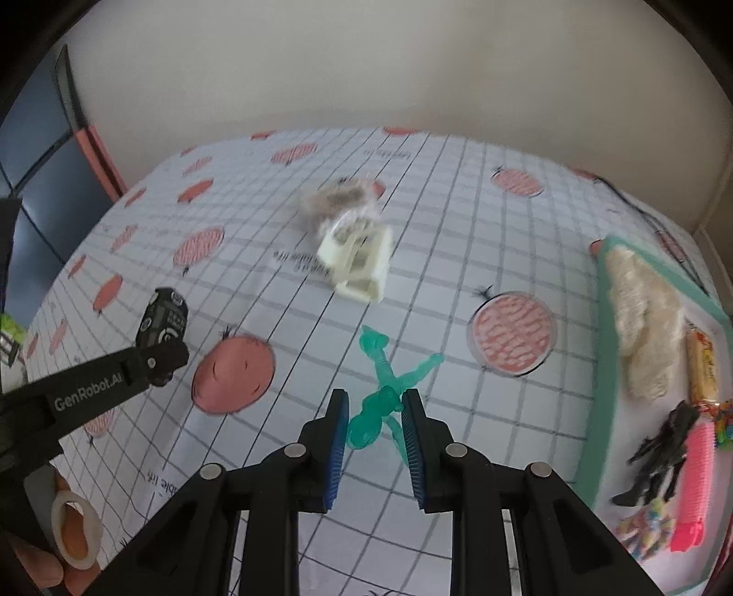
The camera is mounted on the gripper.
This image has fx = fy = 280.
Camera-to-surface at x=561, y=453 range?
approximately 0.130 m

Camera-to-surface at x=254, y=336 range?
approximately 0.197 m

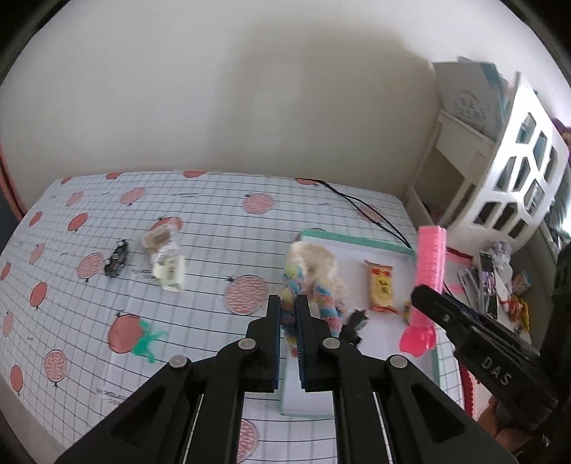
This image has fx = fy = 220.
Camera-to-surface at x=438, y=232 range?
approximately 0.136 m

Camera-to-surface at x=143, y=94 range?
approximately 0.406 m

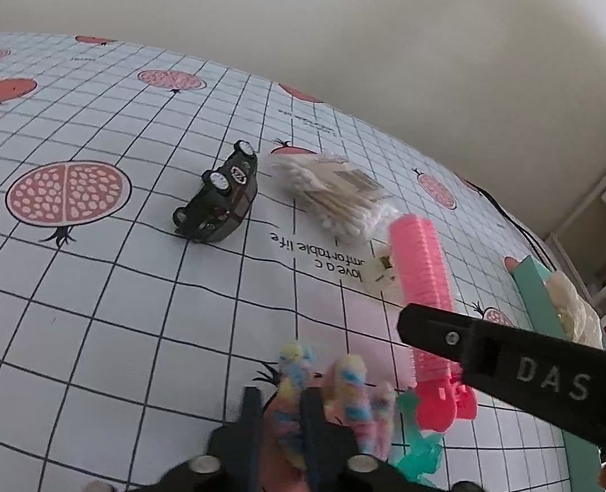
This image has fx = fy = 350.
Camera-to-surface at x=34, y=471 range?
approximately 0.068 m

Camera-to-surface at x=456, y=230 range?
approximately 0.348 m

